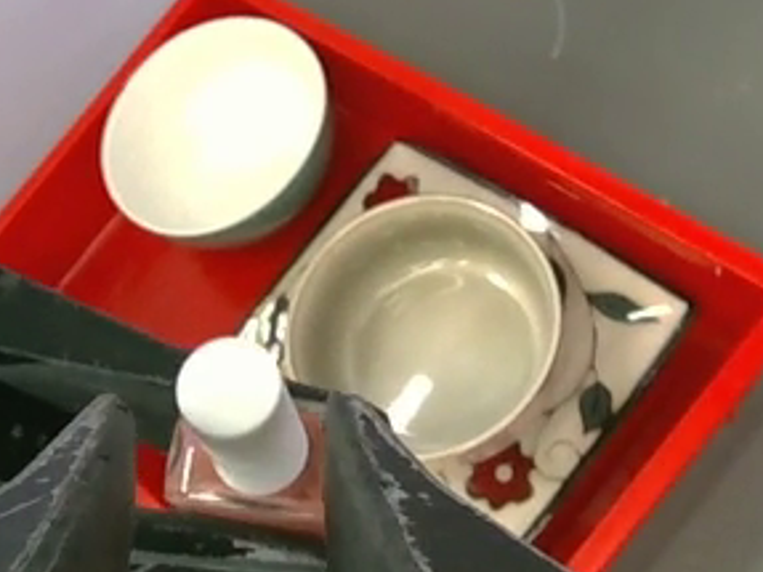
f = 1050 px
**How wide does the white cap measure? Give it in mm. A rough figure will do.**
15 millimetres

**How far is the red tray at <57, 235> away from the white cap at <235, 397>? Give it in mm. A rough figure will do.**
583 millimetres

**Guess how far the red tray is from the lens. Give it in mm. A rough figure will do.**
721 millimetres

